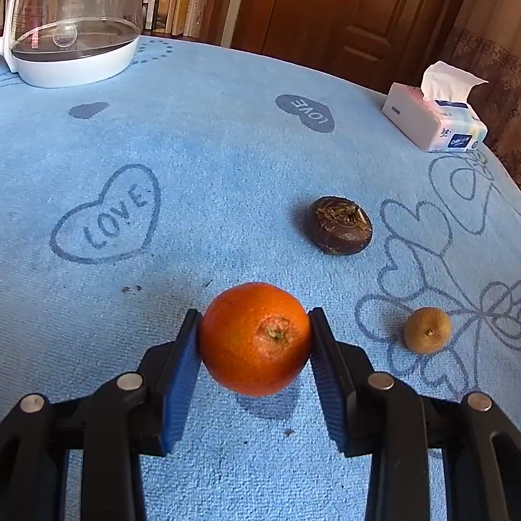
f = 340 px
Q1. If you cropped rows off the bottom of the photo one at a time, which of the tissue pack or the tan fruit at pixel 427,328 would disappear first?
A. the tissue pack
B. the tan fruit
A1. B

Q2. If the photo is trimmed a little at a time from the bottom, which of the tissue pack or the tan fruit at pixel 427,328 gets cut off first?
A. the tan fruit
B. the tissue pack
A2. A

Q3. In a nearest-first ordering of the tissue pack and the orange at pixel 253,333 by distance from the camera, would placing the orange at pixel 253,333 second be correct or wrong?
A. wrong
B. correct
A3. A

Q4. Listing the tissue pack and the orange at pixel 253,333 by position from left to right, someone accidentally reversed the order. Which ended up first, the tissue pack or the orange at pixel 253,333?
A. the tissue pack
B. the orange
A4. A

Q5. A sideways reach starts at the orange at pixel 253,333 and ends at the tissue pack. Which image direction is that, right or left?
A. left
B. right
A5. B

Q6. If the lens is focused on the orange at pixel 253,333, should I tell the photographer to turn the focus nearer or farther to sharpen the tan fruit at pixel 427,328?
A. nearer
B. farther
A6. B

